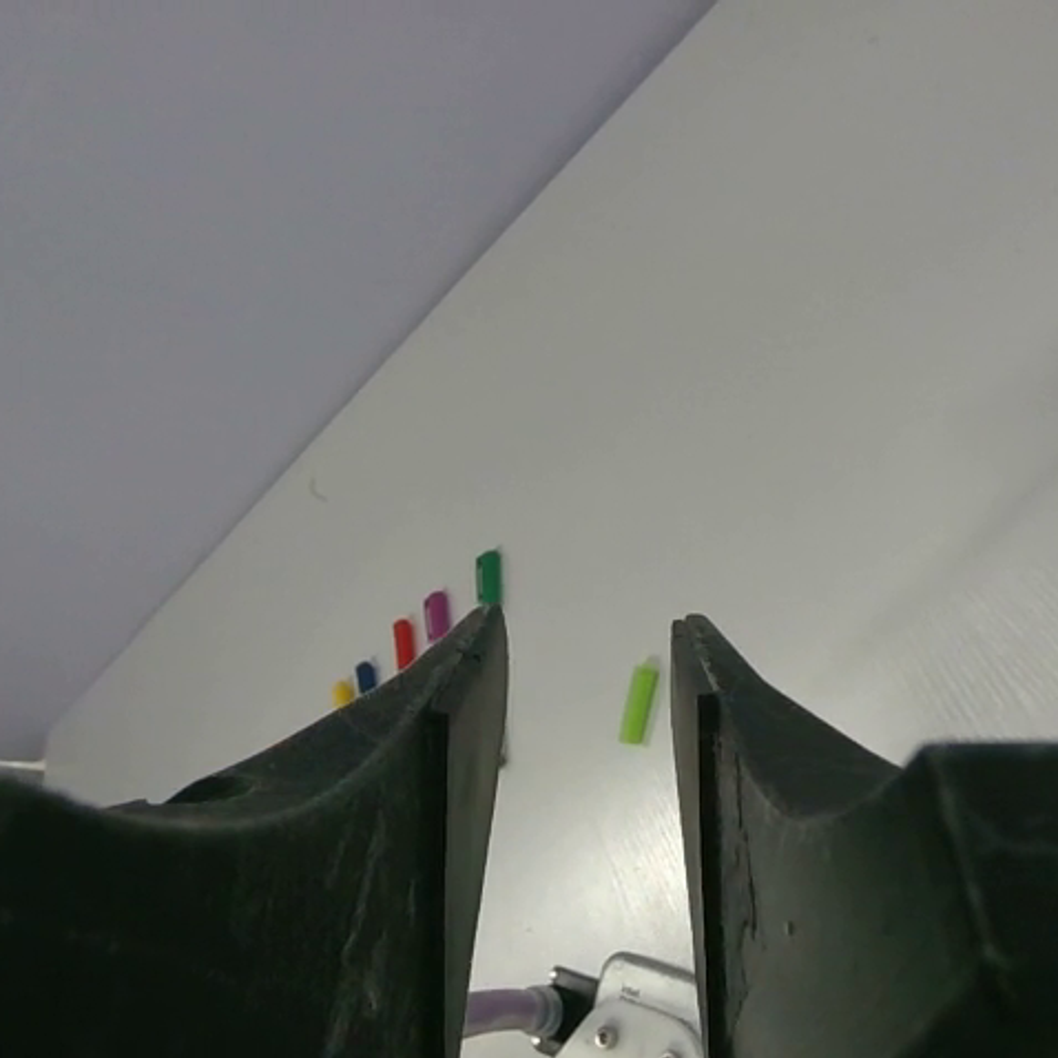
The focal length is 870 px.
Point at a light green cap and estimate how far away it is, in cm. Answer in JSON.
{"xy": [638, 700], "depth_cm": 46.2}
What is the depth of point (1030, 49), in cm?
44.8
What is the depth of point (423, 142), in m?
0.61
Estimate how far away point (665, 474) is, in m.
0.51
